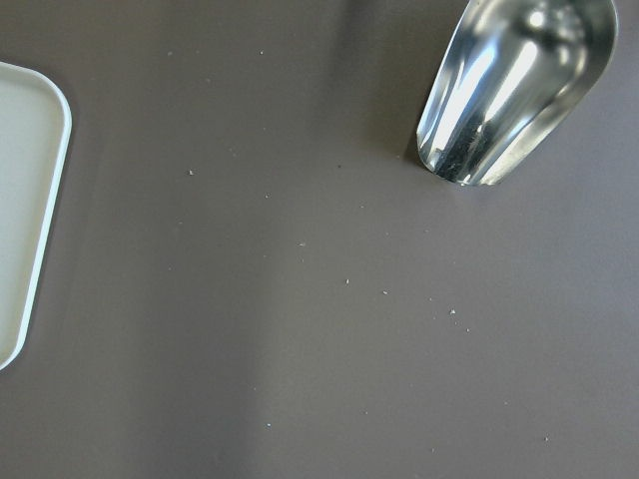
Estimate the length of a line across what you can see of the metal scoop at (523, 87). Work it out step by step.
Physical span: about 9.1 cm
Edge pixels: (444, 53), (572, 109)
Span in pixels = sqrt((572 - 444)^2 + (109 - 53)^2) = 140 px
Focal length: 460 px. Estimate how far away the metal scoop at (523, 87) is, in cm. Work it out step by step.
Distance = focal length * physical span / span in pixels = 460 * 9.1 / 140 = 29.9 cm
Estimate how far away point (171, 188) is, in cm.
33.2
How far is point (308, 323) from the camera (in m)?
0.339
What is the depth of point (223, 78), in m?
0.327
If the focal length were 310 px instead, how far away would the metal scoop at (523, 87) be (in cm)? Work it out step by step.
Distance = focal length * physical span / span in pixels = 310 * 9.1 / 140 = 20.1 cm
